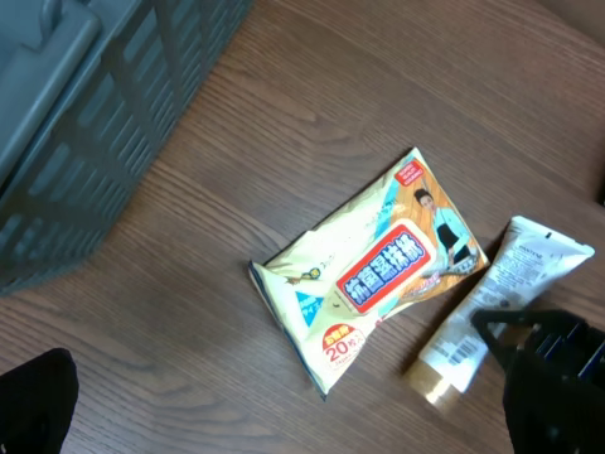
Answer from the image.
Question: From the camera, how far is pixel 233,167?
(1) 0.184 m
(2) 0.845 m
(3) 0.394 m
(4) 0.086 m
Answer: 3

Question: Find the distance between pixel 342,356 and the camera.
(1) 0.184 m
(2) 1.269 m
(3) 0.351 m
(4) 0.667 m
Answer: 3

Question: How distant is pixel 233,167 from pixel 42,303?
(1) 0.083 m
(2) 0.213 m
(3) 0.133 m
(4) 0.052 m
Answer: 2

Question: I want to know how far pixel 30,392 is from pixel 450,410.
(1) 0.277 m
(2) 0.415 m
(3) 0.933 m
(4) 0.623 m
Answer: 2

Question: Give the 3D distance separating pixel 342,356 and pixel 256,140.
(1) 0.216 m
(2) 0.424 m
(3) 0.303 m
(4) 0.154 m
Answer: 1

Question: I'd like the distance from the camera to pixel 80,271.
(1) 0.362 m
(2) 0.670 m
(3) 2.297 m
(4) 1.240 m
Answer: 1

